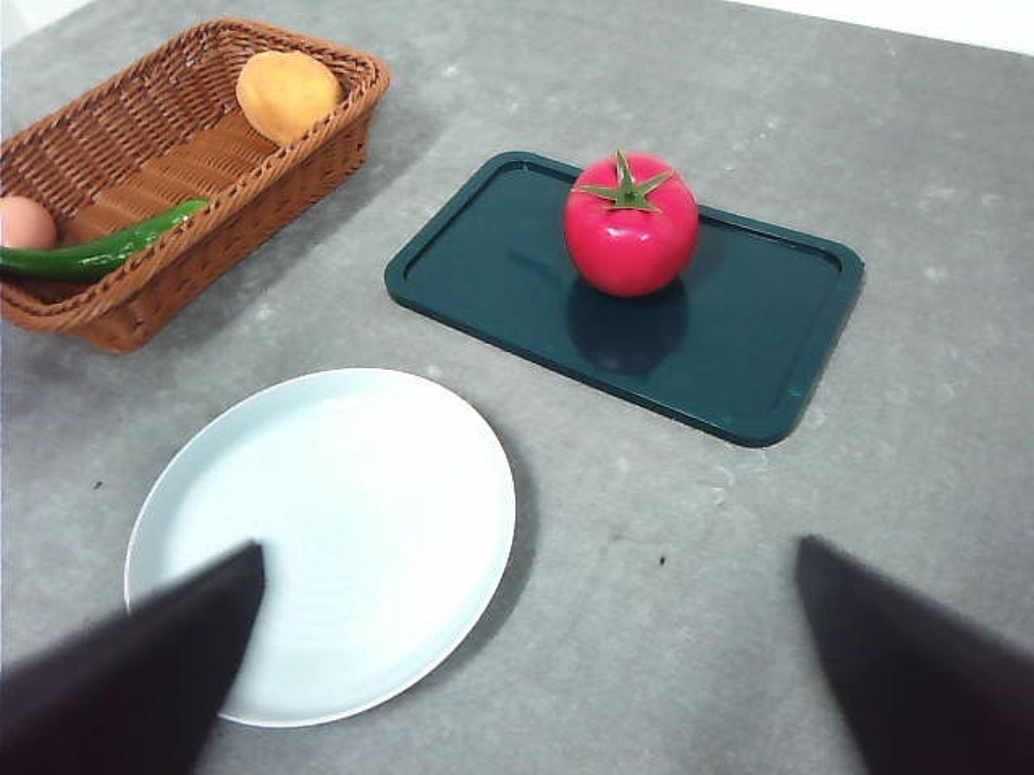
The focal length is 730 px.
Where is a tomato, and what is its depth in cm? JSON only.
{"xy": [629, 226], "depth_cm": 39.6}
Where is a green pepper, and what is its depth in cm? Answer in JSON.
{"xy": [99, 255], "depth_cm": 45.1}
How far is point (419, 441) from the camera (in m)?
0.388
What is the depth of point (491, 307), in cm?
44.8
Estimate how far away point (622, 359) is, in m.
0.414
